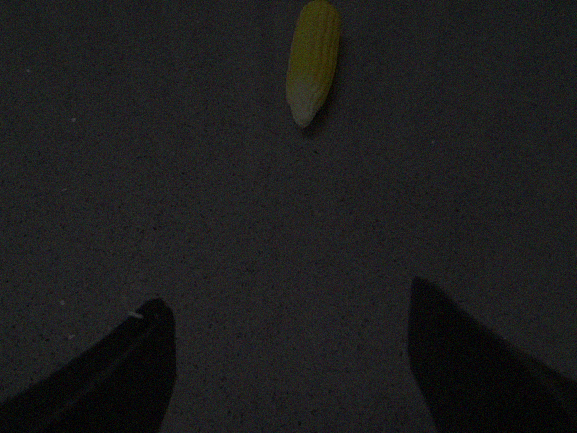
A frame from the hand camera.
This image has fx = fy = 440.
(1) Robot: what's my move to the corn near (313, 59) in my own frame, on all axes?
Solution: right: 20 millimeters; up: 54 millimeters; forward: 338 millimeters
